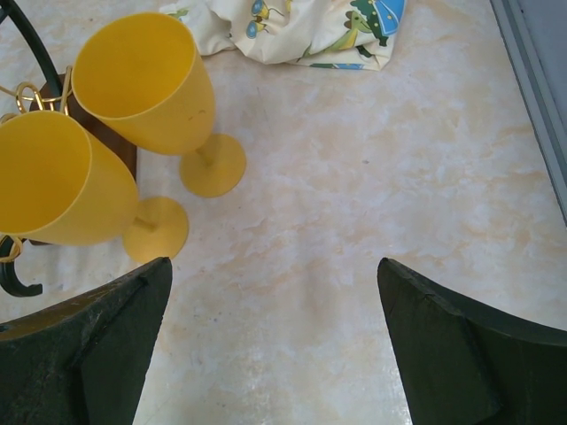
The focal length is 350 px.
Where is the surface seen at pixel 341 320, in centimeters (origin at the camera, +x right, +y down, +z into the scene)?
(5.4, 9.8, 32.4)

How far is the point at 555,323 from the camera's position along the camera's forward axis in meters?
0.301

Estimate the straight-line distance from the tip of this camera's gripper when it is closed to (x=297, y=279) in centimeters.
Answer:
19.5

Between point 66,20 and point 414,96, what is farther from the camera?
point 66,20

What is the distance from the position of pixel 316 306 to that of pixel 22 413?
0.921 feet

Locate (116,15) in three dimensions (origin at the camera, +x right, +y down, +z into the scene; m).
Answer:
(-0.222, -0.267, 0.457)

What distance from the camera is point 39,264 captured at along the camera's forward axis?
376 millimetres

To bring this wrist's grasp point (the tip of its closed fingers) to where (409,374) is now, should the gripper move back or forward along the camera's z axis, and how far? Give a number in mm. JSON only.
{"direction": "back", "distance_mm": 36}

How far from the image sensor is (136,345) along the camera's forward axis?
112 millimetres

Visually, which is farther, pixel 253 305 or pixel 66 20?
pixel 66 20

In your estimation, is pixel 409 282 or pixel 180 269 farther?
pixel 180 269

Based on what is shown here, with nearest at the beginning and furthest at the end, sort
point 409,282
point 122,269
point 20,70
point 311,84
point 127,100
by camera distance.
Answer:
point 409,282 < point 127,100 < point 122,269 < point 311,84 < point 20,70

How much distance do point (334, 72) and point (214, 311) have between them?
29.1 cm

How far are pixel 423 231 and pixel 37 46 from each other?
43.1cm

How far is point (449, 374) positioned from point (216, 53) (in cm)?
42.7

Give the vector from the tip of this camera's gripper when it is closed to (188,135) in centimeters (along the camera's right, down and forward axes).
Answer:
(-6.7, -8.0, 10.9)

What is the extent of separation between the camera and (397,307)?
125 millimetres

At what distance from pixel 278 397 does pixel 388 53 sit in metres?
0.367

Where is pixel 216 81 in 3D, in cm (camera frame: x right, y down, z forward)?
(-7.9, -15.8, 41.0)

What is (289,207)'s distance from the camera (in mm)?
358

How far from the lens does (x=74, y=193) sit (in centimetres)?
27.8

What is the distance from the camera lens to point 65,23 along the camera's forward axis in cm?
46.5

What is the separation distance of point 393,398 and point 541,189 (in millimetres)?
243

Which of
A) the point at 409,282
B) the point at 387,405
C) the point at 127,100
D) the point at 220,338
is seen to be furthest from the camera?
the point at 220,338

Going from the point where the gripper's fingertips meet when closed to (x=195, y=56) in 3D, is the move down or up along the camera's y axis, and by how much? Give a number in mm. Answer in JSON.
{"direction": "up", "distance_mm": 121}

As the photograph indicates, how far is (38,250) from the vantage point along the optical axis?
380 millimetres

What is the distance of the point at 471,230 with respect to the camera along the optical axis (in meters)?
0.330
